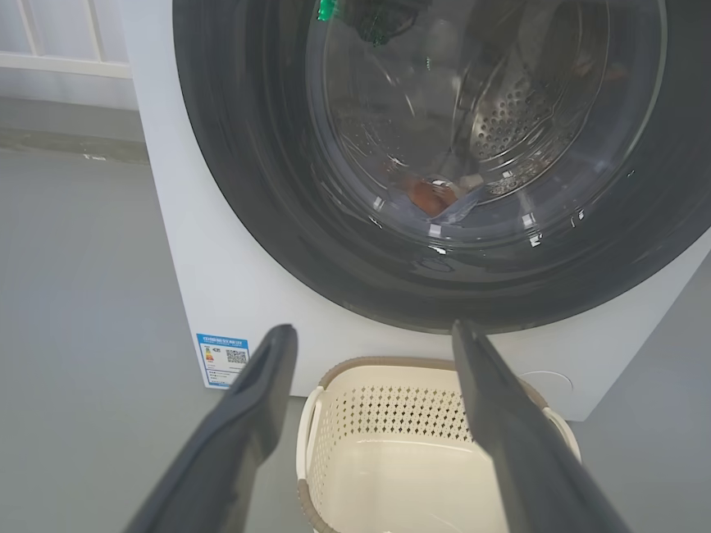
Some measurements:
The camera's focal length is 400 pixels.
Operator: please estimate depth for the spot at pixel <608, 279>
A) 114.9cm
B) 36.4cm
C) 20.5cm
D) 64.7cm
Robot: B)
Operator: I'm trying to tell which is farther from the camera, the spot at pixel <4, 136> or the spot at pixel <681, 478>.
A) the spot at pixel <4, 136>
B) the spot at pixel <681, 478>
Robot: A)
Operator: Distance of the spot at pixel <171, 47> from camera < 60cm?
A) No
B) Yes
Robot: B)
